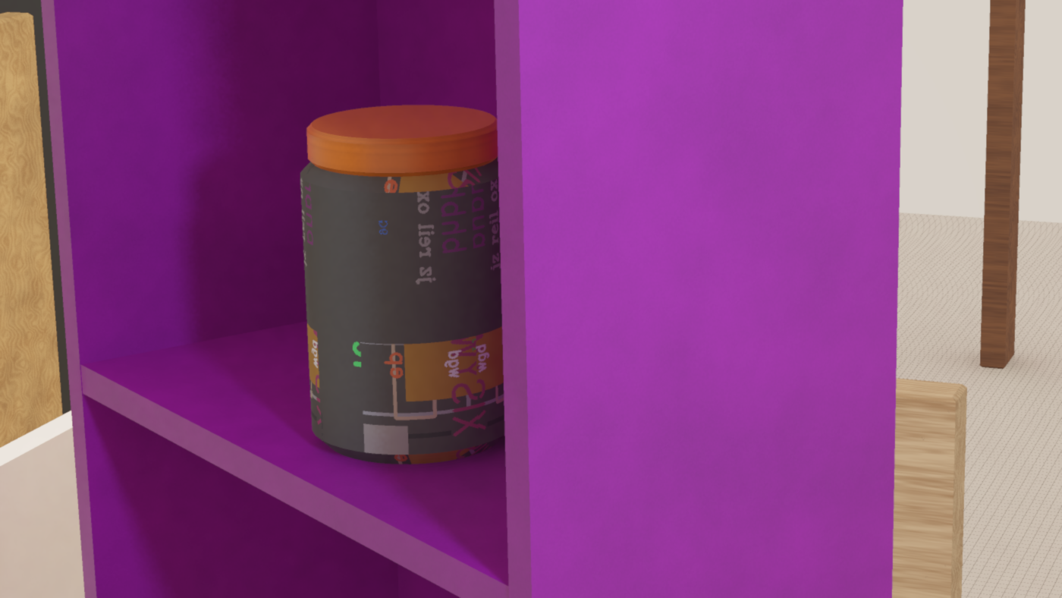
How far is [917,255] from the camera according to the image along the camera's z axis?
16.609ft

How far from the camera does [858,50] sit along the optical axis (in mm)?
843

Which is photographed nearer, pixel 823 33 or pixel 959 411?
pixel 823 33

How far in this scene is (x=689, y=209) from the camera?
812mm

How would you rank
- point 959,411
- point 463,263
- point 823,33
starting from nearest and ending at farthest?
point 823,33, point 463,263, point 959,411

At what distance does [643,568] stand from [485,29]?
12.95 inches

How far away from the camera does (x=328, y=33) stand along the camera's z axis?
3.726 feet

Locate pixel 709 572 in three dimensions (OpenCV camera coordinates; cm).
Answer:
(6.4, 9.8, 85.1)

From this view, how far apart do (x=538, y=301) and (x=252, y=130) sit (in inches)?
14.71

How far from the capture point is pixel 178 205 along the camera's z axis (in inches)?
43.62

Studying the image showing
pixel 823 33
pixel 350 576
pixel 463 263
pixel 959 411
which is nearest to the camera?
pixel 823 33

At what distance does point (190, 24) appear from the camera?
3.586 feet

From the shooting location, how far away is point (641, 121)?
2.601 feet

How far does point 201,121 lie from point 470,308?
232mm

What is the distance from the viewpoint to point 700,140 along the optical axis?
0.809 metres

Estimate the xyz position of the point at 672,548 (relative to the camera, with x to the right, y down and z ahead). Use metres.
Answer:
(0.050, 0.088, 0.839)

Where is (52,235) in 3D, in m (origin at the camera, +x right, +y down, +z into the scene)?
(-0.608, -0.080, 3.028)

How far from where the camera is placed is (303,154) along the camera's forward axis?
114.1cm

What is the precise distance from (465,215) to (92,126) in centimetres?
23.4

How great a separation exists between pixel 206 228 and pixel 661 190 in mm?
371

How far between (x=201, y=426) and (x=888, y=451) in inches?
11.56

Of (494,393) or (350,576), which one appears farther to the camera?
(350,576)

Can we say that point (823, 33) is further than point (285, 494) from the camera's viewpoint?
No
